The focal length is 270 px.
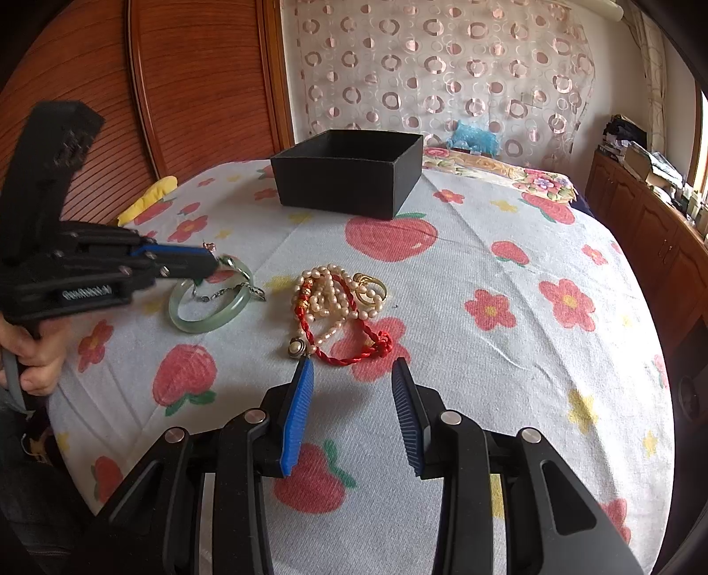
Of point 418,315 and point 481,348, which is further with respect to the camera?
point 418,315

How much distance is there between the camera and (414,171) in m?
0.270

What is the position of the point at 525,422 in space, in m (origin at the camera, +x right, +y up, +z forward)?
(0.088, -0.063, 0.108)

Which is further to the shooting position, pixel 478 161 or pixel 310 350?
pixel 478 161

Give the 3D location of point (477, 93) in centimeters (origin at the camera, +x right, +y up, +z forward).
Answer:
(88.3, 145.3, 137.8)

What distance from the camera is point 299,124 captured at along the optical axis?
6.604 ft

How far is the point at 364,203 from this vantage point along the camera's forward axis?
0.237 meters

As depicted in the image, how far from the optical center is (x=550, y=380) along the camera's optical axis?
0.398 feet

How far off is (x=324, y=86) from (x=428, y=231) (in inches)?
87.70

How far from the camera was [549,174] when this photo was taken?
0.981 meters

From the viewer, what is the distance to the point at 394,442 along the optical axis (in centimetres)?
11.1

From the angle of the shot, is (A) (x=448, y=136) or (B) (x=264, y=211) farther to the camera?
(A) (x=448, y=136)

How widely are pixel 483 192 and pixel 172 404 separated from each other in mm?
361

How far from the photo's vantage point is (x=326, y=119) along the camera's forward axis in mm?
1915

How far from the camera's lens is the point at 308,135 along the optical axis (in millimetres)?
2067

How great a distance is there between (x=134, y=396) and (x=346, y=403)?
140 mm

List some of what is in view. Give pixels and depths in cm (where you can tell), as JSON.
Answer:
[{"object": "black box", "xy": [350, 175], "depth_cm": 22.1}, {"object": "jade bangle", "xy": [208, 305]}, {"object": "bed", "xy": [509, 398], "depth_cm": 11.9}, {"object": "red cord", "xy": [350, 341]}]

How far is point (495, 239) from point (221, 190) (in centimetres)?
35.9
